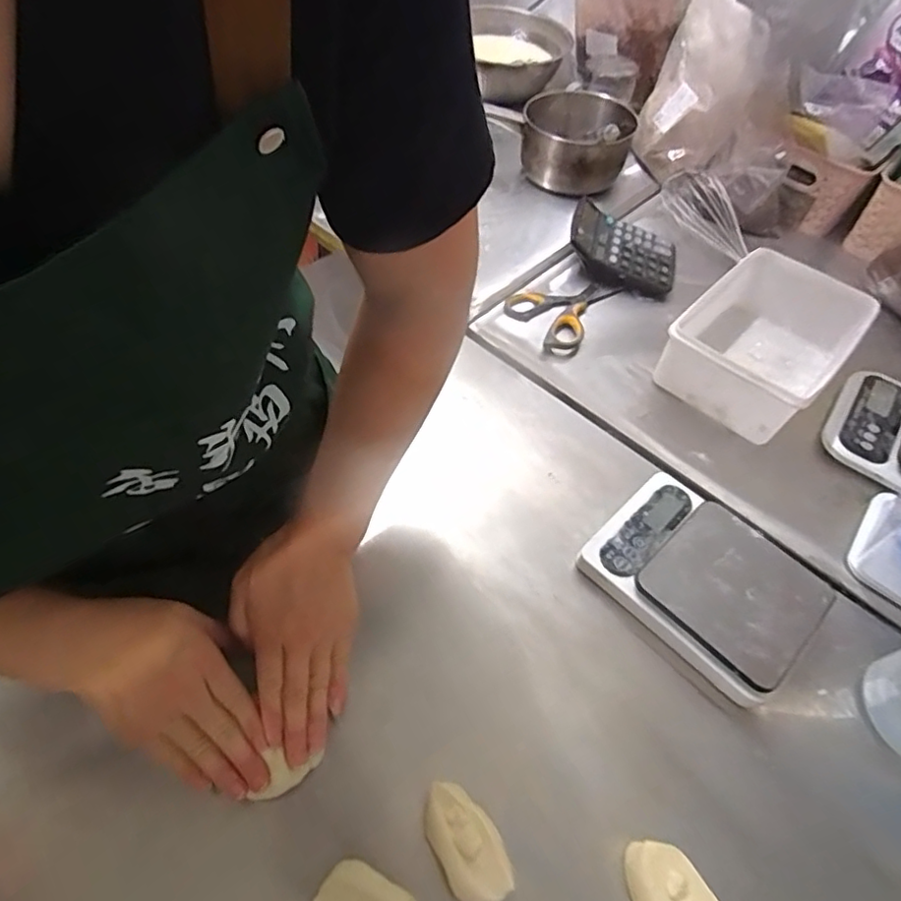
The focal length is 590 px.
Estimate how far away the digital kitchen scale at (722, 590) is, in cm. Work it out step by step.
Edges: (614, 513), (799, 657)
Physical size ≈ 20.0 cm
Size in the image = √((799 − 614)² + (657 − 513)²) = 234 px
Depth = focal length × physical size ÷ size in the image = 590 × 20.0 ÷ 234 = 50.4 cm
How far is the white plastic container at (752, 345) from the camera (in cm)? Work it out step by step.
Edges: (809, 266), (716, 421)
Physical size ≈ 19.9 cm
Size in the image = √((809 − 716)² + (421 − 266)²) = 181 px
Depth = focal length × physical size ÷ size in the image = 590 × 19.9 ÷ 181 = 64.9 cm
